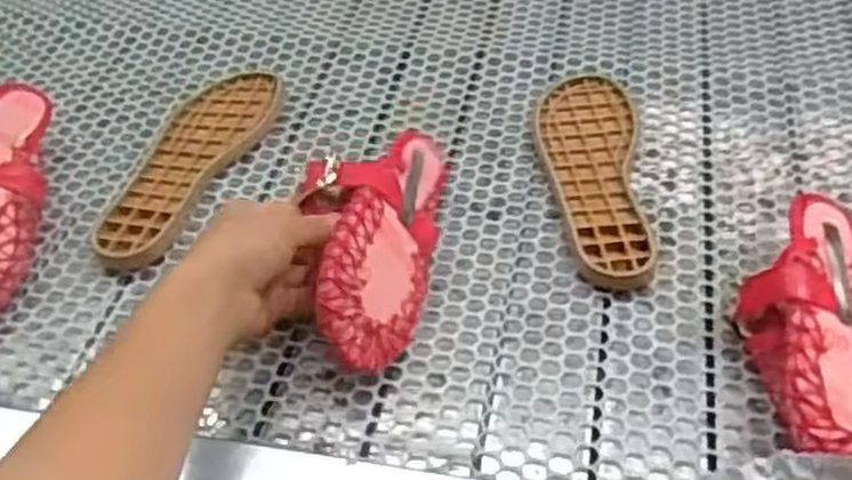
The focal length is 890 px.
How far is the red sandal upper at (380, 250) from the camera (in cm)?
58.9
